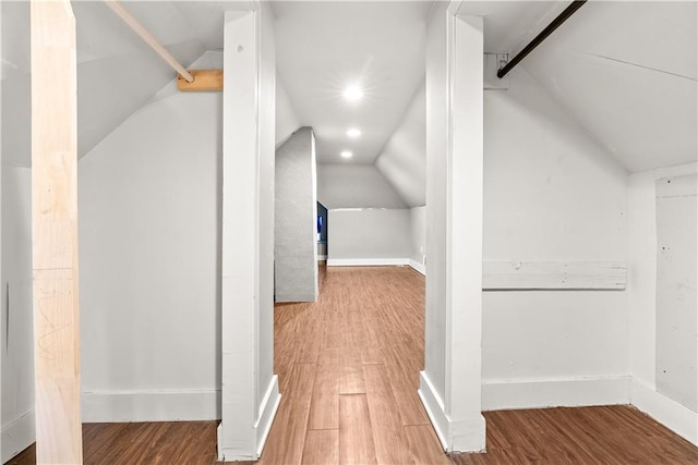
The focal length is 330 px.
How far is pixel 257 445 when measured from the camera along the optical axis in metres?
1.46

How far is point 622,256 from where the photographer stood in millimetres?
1907

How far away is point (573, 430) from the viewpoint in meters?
1.65

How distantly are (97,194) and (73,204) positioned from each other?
1.00m

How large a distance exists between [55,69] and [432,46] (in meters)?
1.64

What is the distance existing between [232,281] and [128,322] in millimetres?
770

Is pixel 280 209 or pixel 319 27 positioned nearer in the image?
pixel 319 27

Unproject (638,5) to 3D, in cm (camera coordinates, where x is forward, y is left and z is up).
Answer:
(120, -106, 83)

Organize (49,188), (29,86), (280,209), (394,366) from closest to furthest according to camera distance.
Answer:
1. (49,188)
2. (29,86)
3. (394,366)
4. (280,209)

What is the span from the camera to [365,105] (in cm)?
325

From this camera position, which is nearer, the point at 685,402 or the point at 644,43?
the point at 644,43

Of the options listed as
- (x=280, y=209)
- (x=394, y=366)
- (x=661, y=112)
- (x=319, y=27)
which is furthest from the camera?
(x=280, y=209)

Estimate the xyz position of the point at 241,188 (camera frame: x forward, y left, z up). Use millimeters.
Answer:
(1444, 473, 192)

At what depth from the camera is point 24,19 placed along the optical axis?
101cm

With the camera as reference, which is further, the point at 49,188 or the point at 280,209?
the point at 280,209

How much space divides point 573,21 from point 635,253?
131cm

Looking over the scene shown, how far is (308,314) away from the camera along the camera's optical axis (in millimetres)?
3705

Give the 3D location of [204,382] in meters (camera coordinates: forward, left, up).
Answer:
(1.76, 0.78, -0.81)

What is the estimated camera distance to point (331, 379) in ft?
7.19

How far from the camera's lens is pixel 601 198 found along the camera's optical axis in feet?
6.23

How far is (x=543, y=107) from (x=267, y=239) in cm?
171

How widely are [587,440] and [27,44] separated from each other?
2752mm

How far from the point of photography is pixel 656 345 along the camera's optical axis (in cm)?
176
